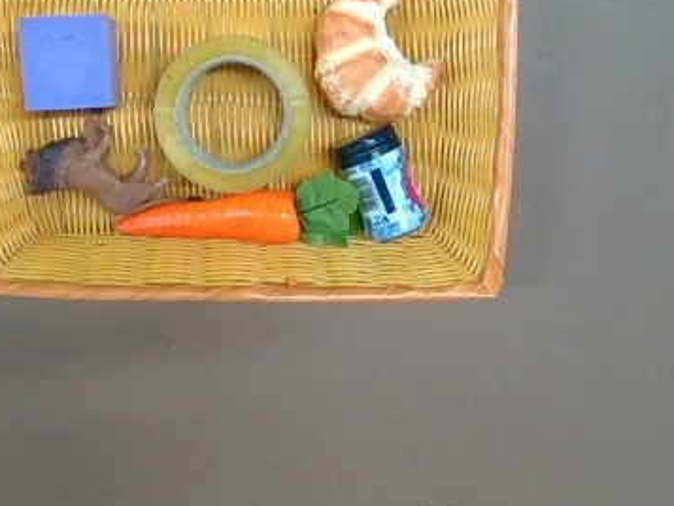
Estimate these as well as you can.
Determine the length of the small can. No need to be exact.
About 79 mm
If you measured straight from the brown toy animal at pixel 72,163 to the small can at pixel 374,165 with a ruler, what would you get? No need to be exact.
About 223 mm
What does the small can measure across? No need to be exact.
About 40 mm
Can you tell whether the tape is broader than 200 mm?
No
